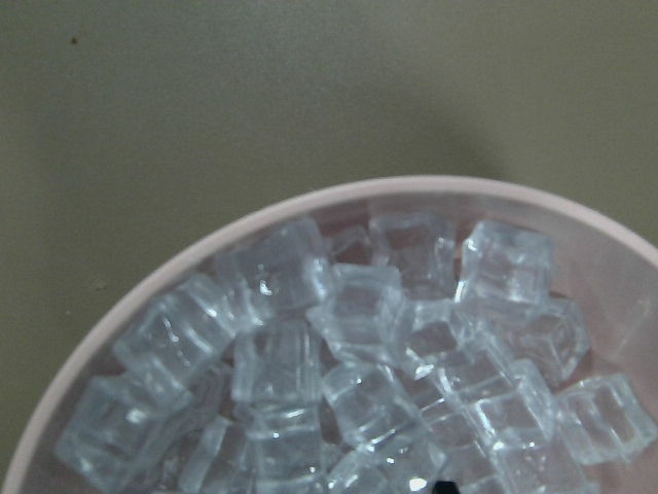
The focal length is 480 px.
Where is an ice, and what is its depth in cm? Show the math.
Position in the image: (414, 242)
Edge pixels: (373, 255), (453, 255)
Span in pixels = 453 - 373 = 80 px
Actual span: about 2.3 cm
Depth = focal length * actual span / span in pixels = 480 * 2.3 / 80 = 13.8 cm
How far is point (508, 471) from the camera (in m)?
0.16
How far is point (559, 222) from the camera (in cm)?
11.8
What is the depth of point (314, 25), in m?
0.19
